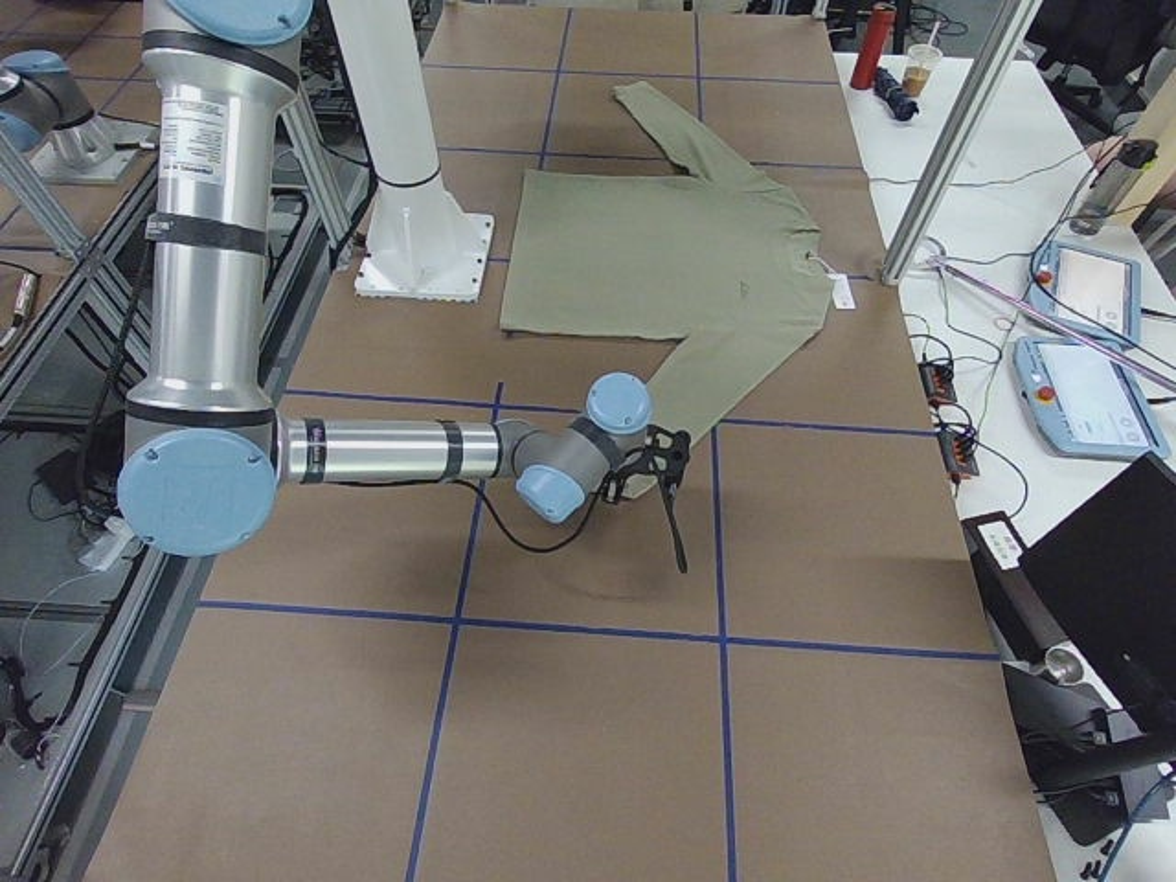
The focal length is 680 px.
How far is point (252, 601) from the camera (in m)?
1.038
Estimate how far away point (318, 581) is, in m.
1.058
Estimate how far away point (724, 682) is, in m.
0.972
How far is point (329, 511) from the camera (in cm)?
112.7
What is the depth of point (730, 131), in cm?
178.1
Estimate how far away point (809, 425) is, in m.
1.232
